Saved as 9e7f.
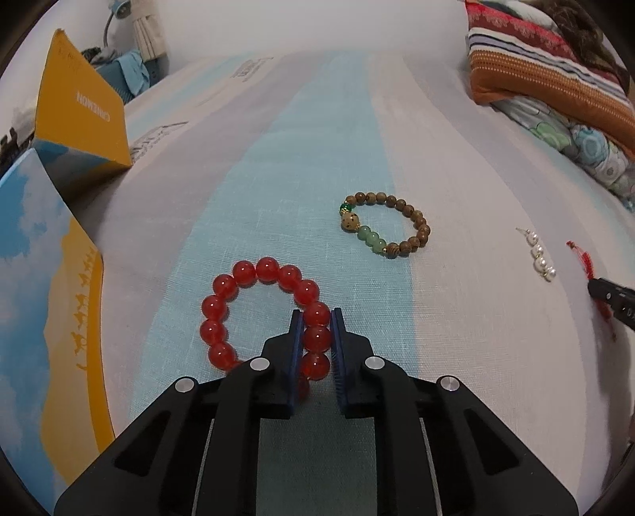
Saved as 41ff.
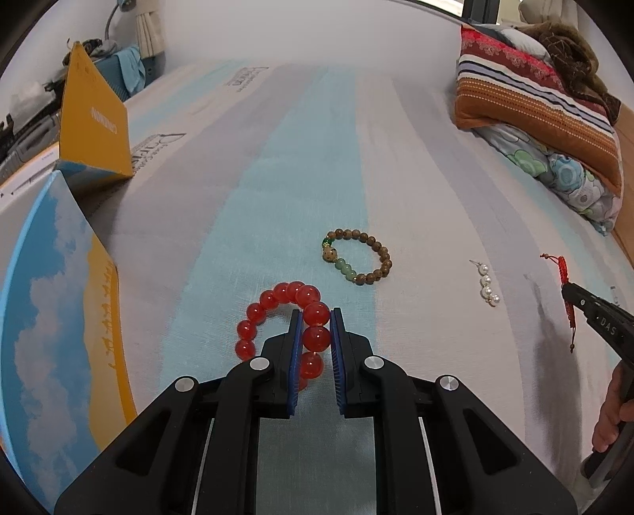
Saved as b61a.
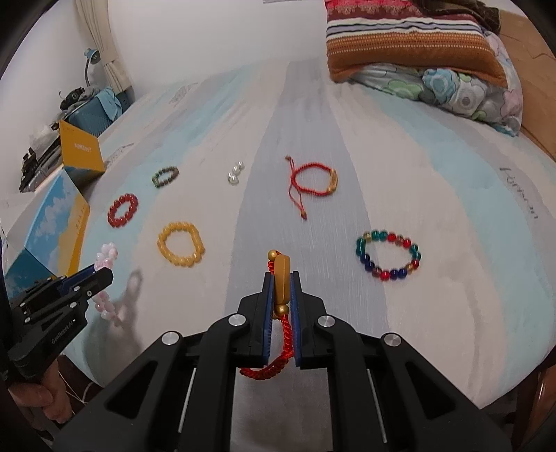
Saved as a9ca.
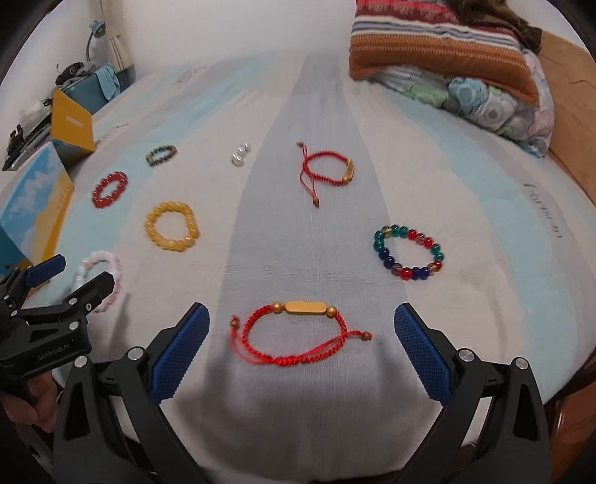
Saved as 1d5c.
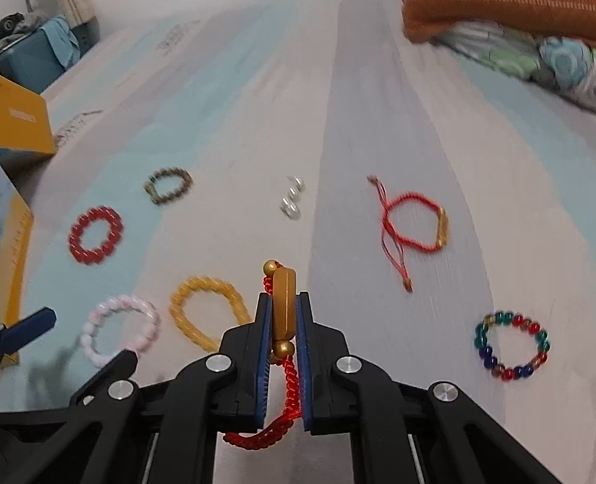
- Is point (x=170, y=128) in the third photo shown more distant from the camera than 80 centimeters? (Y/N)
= N
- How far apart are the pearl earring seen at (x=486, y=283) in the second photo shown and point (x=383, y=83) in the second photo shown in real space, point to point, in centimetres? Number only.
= 83.4
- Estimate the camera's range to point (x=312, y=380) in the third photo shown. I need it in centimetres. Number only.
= 13.6
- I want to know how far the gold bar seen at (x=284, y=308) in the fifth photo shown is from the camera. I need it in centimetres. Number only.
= 11.2
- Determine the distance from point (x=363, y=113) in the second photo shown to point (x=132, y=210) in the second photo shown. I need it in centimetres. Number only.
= 51.8
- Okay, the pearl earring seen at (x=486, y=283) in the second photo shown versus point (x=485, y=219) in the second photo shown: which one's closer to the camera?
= pearl earring seen at (x=486, y=283) in the second photo shown
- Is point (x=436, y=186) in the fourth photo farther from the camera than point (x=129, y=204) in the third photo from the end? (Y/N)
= N
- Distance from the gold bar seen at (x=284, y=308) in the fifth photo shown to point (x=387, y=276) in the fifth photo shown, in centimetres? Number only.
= 14.4
